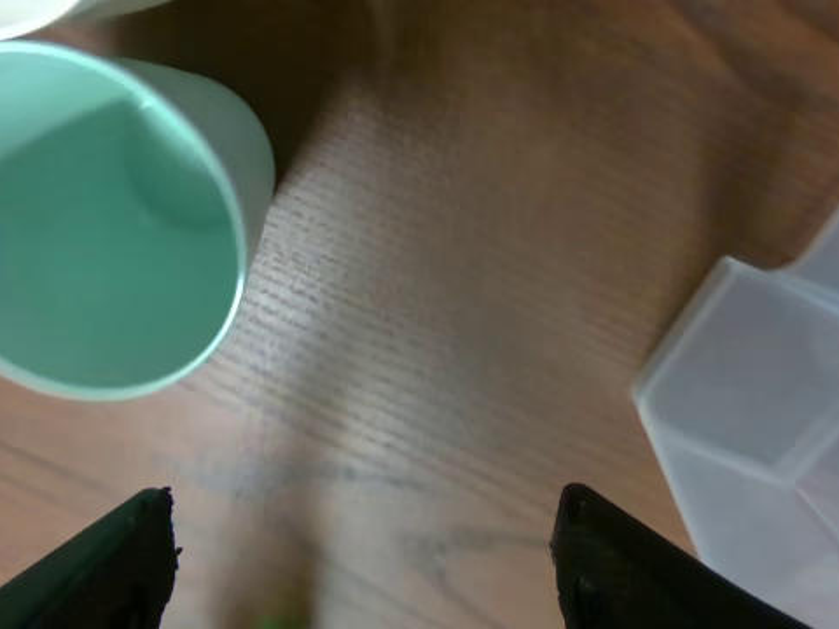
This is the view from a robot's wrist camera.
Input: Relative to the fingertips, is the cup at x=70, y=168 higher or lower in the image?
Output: Higher.
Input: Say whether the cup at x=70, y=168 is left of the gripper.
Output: Yes.
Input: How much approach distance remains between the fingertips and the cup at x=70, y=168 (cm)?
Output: 9.8
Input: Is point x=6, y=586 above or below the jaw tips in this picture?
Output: Below.
